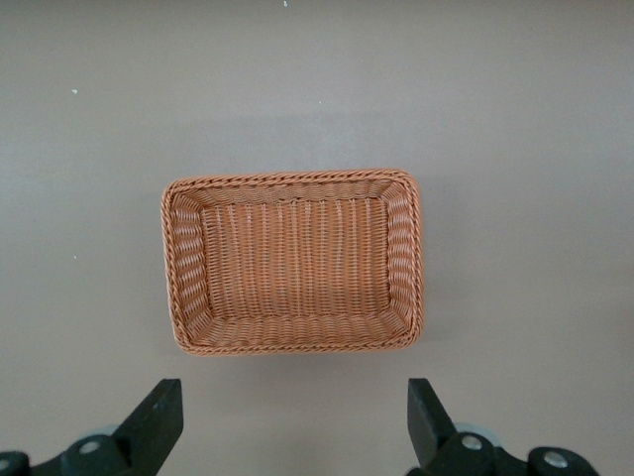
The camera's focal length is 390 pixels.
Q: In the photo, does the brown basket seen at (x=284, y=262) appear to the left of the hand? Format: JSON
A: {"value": true}
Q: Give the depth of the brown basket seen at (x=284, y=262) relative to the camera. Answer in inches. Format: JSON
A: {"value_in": 22.4}
